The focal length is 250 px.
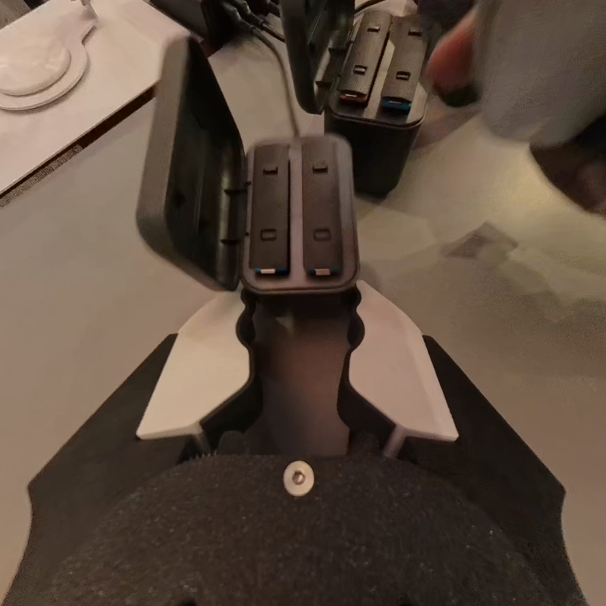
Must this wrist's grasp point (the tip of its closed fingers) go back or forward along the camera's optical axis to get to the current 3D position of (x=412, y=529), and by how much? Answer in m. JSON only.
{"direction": "back", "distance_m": 0.101}

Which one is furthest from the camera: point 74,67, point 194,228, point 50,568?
point 74,67

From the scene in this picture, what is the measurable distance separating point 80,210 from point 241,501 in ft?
0.704

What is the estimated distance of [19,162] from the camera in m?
0.185

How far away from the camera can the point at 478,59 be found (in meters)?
0.061

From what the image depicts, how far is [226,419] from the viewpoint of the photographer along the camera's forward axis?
66 millimetres

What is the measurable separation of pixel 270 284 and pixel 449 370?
67 millimetres

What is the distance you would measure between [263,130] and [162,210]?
0.521 ft

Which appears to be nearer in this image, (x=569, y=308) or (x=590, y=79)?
(x=590, y=79)

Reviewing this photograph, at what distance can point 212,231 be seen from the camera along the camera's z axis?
0.100m

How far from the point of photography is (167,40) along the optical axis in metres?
0.211

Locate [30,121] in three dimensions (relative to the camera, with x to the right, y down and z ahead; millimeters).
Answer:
(-209, -139, 195)

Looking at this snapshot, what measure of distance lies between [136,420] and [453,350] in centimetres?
14.0

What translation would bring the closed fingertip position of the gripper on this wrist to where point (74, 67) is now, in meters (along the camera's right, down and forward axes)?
(-0.181, -0.179, 0.059)

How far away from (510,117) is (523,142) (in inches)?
0.40

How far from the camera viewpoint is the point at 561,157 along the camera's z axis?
0.278 ft

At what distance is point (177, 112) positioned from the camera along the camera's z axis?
0.233ft

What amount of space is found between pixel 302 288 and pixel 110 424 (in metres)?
0.068

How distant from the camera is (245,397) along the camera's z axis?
70 millimetres

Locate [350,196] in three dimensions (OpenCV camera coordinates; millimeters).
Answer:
(20, -44, 106)

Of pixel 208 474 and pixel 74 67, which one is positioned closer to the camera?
pixel 208 474

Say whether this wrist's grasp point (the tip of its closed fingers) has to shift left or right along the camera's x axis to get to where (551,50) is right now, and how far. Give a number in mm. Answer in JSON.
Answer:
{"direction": "right", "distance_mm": 50}

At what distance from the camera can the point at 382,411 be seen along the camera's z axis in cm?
6.6

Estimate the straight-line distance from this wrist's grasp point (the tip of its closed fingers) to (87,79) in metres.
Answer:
0.249

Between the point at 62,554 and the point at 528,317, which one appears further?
the point at 528,317

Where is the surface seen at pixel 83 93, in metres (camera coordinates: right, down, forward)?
(-0.173, -0.165, 0.200)

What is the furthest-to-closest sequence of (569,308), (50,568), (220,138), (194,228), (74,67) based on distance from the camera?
(74,67) > (569,308) > (220,138) > (194,228) > (50,568)
